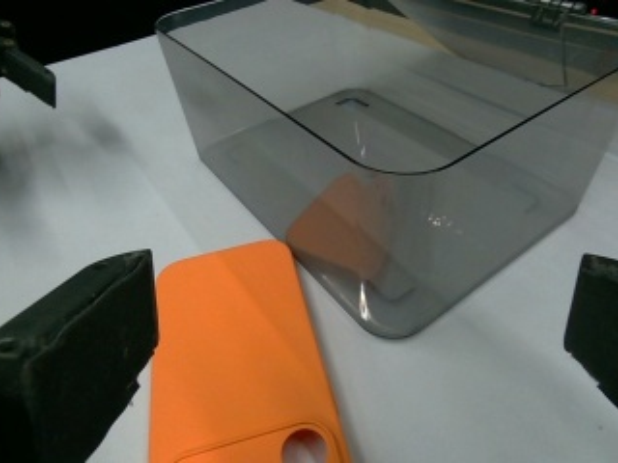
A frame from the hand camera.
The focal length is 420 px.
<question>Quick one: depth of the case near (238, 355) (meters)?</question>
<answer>0.186 m.</answer>
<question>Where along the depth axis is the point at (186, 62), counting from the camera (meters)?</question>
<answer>0.231 m.</answer>
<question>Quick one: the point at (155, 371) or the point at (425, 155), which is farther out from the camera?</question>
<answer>The point at (425, 155).</answer>
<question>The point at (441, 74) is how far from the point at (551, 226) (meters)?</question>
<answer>0.152 m.</answer>
